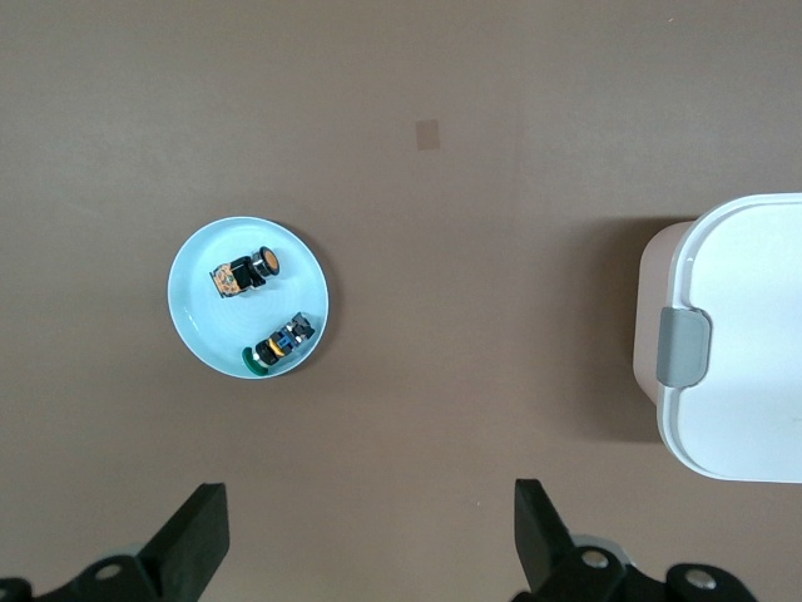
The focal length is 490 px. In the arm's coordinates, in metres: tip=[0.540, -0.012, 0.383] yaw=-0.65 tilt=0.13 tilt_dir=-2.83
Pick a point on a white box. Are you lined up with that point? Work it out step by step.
White box: pixel (739, 339)
Spot straight below the gripper: (422, 293)
Gap right in the image ≈ 0.258 m
Gap up in the image ≈ -0.012 m
Image right, in the arm's axes = (cos(yaw), sin(yaw)) = (cos(-0.65), sin(-0.65)) = (0.796, -0.605)
Image up, in the arm's axes = (-sin(yaw), cos(yaw)) = (0.605, 0.796)
Move = gap right × image right + gap up × image up = 0.258 × (0.796, -0.605) + (-0.012) × (0.605, 0.796) = (0.198, -0.166) m
New position = tip + move = (0.540, -0.012) + (0.198, -0.166) = (0.738, -0.178) m
Length of the move = √(0.198² + (-0.166)²) = 0.258 m
Lined up (within 0.02 m)? 0.258 ≥ 0.02, so no
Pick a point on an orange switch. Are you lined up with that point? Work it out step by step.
Orange switch: pixel (244, 274)
Spot straight below the gripper: (422, 293)
Gap right in the image ≈ -0.190 m
Gap up in the image ≈ 0.027 m
Image right, in the arm's axes = (cos(yaw), sin(yaw)) = (cos(-0.65), sin(-0.65)) = (0.796, -0.605)
Image up, in the arm's axes = (-sin(yaw), cos(yaw)) = (0.605, 0.796)
Move = gap right × image right + gap up × image up = -0.190 × (0.796, -0.605) + 0.027 × (0.605, 0.796) = (-0.135, 0.136) m
New position = tip + move = (0.540, -0.012) + (-0.135, 0.136) = (0.405, 0.124) m
Length of the move = √((-0.135)² + 0.136²) = 0.192 m
Lined up (within 0.02 m)? 0.192 ≥ 0.02, so no
